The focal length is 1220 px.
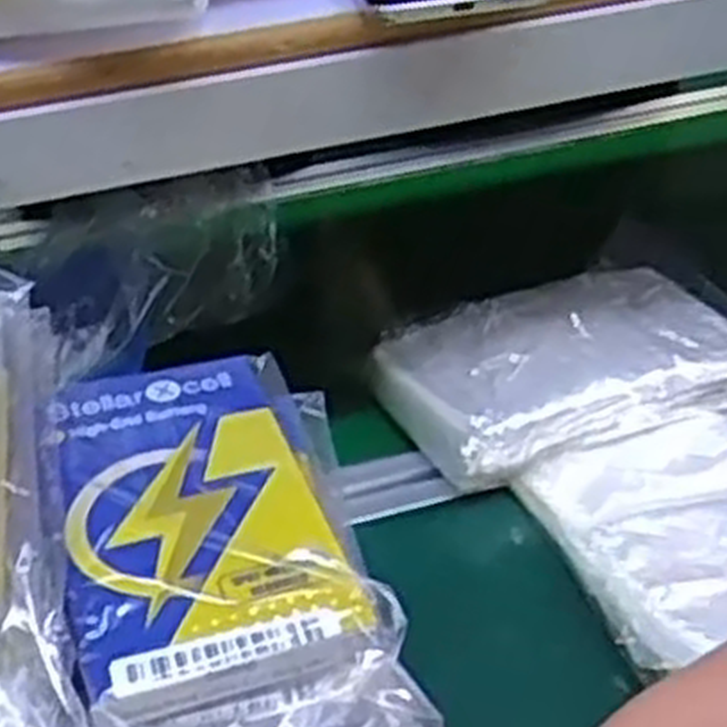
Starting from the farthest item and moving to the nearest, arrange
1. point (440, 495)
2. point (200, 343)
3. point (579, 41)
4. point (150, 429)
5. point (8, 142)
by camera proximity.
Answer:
point (200, 343)
point (440, 495)
point (579, 41)
point (8, 142)
point (150, 429)

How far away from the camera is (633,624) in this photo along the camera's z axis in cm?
49.1

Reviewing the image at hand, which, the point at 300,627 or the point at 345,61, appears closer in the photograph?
the point at 300,627

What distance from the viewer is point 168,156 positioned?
49.7cm

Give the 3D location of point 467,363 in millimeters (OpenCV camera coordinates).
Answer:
(52, 0, 620)

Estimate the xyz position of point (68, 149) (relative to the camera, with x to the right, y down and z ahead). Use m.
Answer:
(-0.117, -0.085, 0.479)

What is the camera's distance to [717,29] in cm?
55.7

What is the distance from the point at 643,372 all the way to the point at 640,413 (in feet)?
0.067

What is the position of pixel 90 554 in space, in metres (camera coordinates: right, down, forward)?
(-0.077, 0.054, 0.343)

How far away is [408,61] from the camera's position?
0.513 m

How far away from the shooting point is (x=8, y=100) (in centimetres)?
45.7

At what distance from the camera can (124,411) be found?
0.398 meters

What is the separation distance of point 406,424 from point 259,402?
222 mm

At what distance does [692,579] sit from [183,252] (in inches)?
11.10

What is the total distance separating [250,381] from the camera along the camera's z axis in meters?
0.418

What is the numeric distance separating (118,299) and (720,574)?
0.965 ft

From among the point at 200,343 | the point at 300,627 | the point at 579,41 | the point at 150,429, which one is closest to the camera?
the point at 300,627

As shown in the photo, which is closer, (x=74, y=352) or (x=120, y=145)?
(x=120, y=145)

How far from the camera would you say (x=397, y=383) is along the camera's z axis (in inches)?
24.86

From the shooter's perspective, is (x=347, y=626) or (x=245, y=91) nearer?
(x=347, y=626)

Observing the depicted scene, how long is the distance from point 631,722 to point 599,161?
1.893 feet

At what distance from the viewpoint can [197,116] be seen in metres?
0.492
